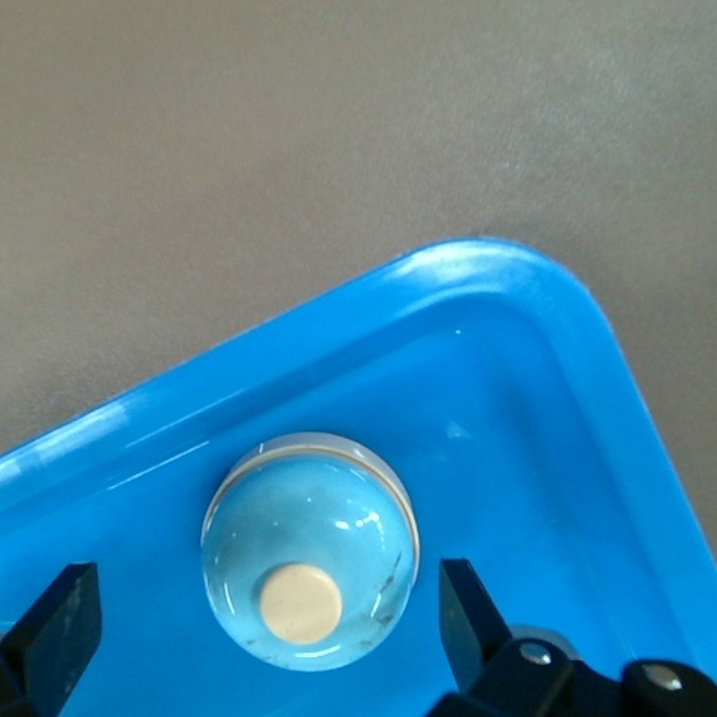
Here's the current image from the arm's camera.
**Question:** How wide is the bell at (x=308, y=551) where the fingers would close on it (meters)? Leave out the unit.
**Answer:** 0.058

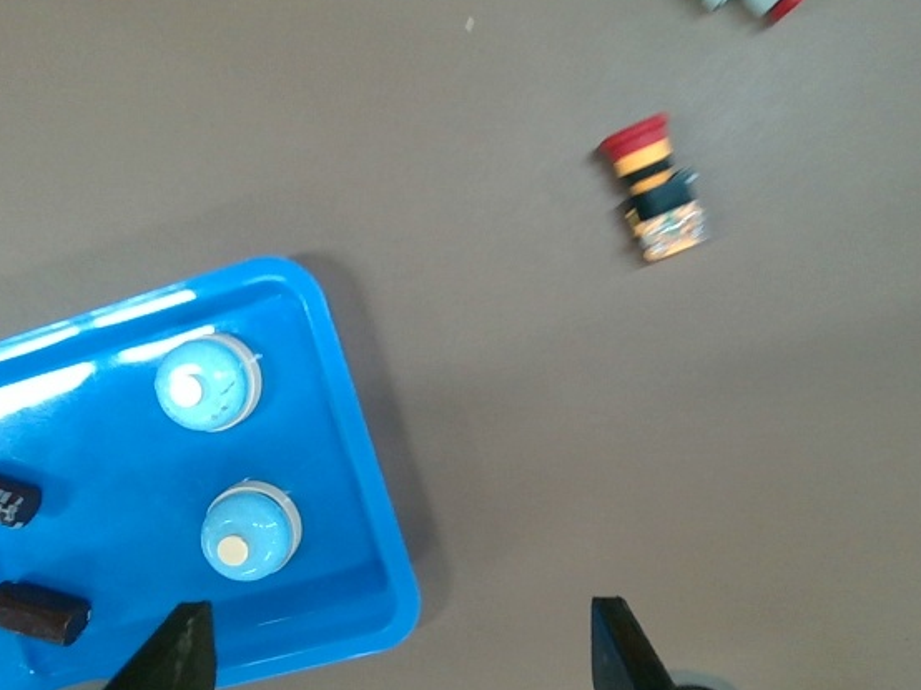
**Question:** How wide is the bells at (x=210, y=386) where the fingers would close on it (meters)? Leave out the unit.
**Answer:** 0.063

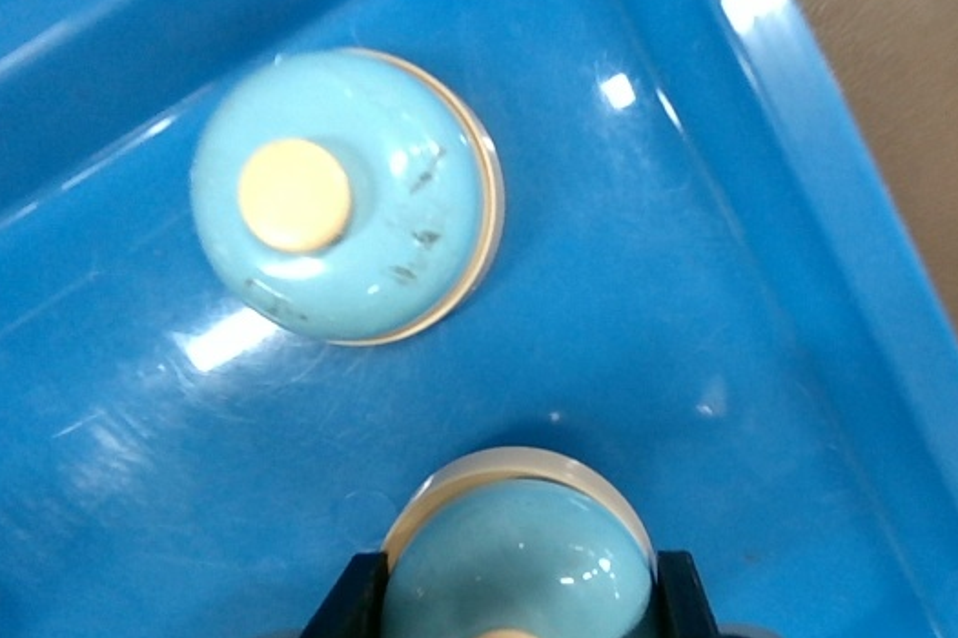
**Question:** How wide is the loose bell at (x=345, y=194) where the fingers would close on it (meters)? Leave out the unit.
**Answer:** 0.061

